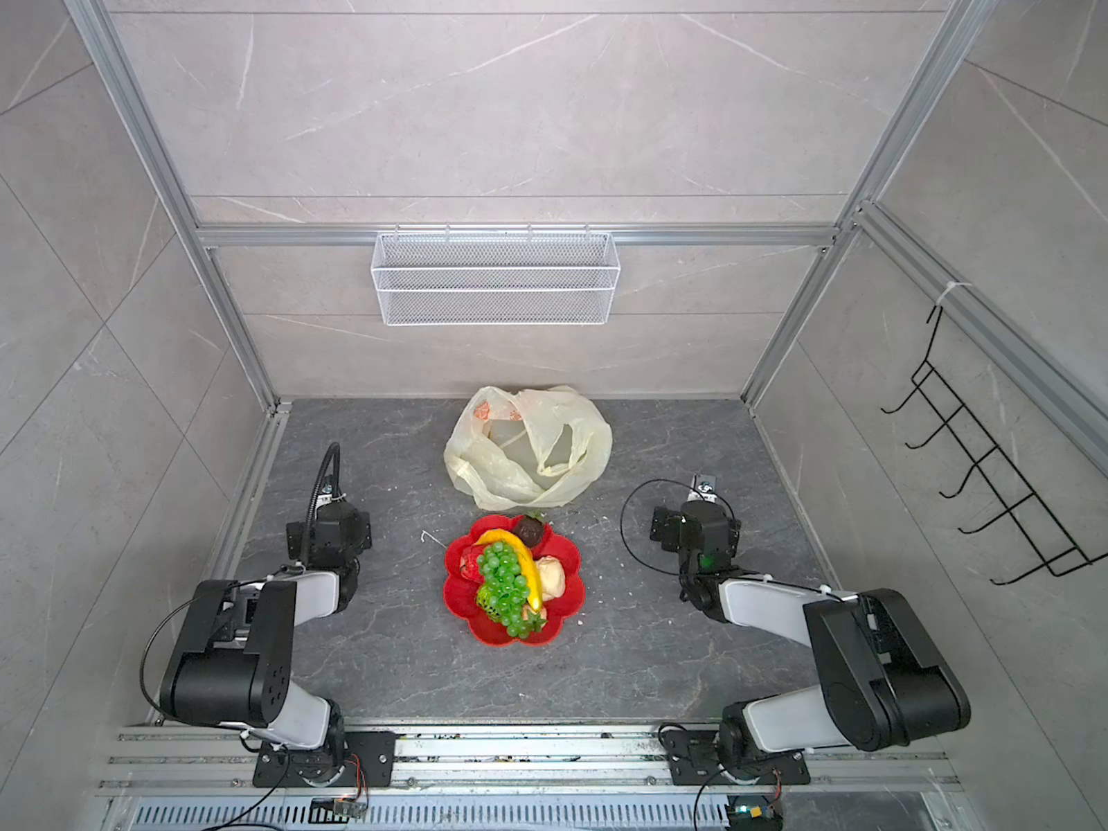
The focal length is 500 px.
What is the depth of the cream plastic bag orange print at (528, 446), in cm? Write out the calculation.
Endpoints: (444, 445), (612, 448)
True size ≈ 33.4 cm
Size in the image = sqrt((612 - 444)^2 + (448 - 445)^2) = 168 px
Depth = focal length * true size / size in the image = 500 * 33.4 / 168 = 99.4 cm
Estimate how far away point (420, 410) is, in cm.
120.7
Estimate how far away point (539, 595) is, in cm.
82.9
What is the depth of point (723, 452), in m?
1.13
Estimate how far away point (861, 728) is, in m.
0.45
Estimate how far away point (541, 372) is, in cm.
120.9
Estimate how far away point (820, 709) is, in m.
0.52
